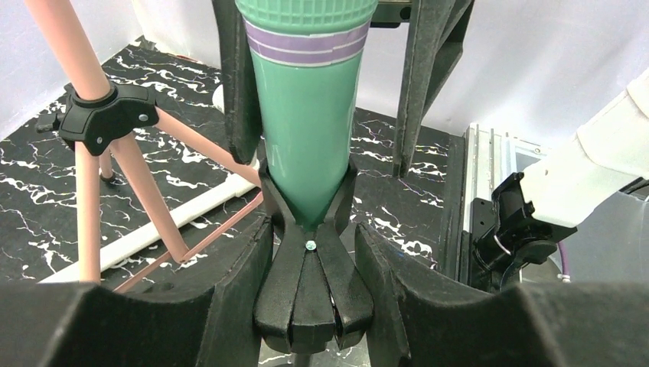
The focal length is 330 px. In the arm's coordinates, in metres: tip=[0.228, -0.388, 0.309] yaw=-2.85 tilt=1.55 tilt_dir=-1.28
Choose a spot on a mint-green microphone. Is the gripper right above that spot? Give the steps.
Mint-green microphone: at (307, 34)
Going straight down, the gripper lands at: (313, 226)
Offset right in the image ≈ -0.011 m
Offset up in the image ≈ 0.003 m
Image right, in the arm's axes = (cos(yaw), sin(yaw)) = (cos(-2.85), sin(-2.85)) = (-0.958, -0.287)
Image up, in the arm's axes = (-sin(yaw), cos(yaw)) = (0.287, -0.958)
Move = offset right · image right + offset up · image up = -0.011 · (-0.958, -0.287) + 0.003 · (0.287, -0.958) = (0.011, 0.000) m
Target = tip + move = (0.228, -0.388) + (0.011, 0.000) = (0.239, -0.388) m
Distance to move = √(0.011² + 0.000²) = 0.011 m
Lined up (within 0.02 m)? 0.011 < 0.02, so yes
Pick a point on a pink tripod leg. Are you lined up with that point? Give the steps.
Pink tripod leg: at (125, 148)
Going straight down, the gripper lands at: (313, 226)
Offset right in the image ≈ -0.135 m
Offset up in the image ≈ 0.093 m
Image right, in the arm's axes = (cos(yaw), sin(yaw)) = (cos(-2.85), sin(-2.85)) = (-0.958, -0.287)
Image up, in the arm's axes = (-sin(yaw), cos(yaw)) = (0.287, -0.958)
Move = offset right · image right + offset up · image up = -0.135 · (-0.958, -0.287) + 0.093 · (0.287, -0.958) = (0.156, -0.050) m
Target = tip + move = (0.228, -0.388) + (0.156, -0.050) = (0.384, -0.438) m
Distance to move = √(0.156² + (-0.050)²) = 0.164 m
Lined up (within 0.02 m)? 0.164 ≥ 0.02, so no
